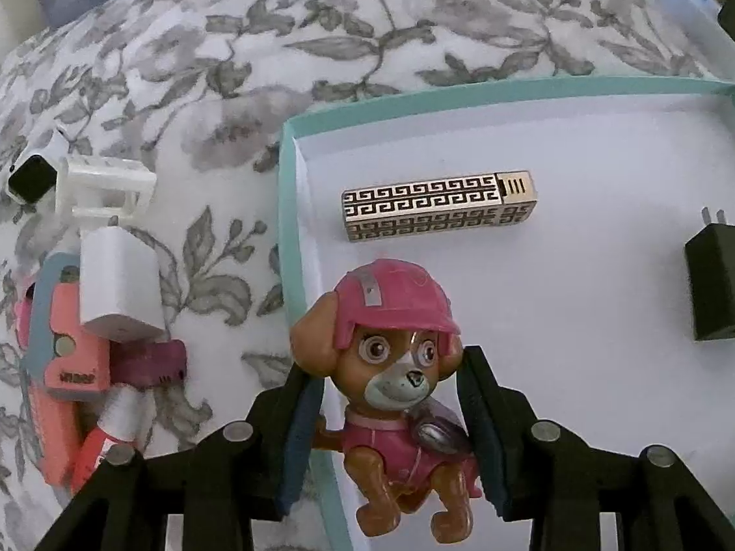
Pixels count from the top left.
If the white clip seen at x=103, y=187 and the black plug adapter seen at x=726, y=278 exchange spots in this image, where does the white clip seen at x=103, y=187 sit relative to the black plug adapter seen at x=726, y=278, right or left?
right
Which way should I slide the crop box to centre the coral-pink toy seen at x=60, y=354, left or right?
left
Taking x as the pixel column, increasing rightward, which object would argmax over x return: the white clip seen at x=103, y=187 or the black plug adapter seen at x=726, y=278?
the black plug adapter
From the camera's view, would pushing the small tube seen at x=118, y=419 on its right side make it slide toward the gold patterned bar seen at x=439, y=206?
no
If the items were numbered upward starting from the bottom of the picture, which of the small tube seen at x=118, y=419 or the gold patterned bar seen at x=439, y=206 gets the smaller number?
the small tube
